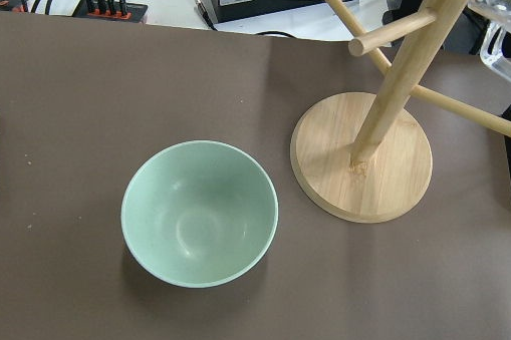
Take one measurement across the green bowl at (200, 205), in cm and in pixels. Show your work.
Physical size ≈ 13.3 cm
Edge pixels: (121, 214), (277, 214)
Size in the image = 277 - 121 = 156 px
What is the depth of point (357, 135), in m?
0.459
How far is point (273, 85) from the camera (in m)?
0.526
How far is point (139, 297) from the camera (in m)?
0.421
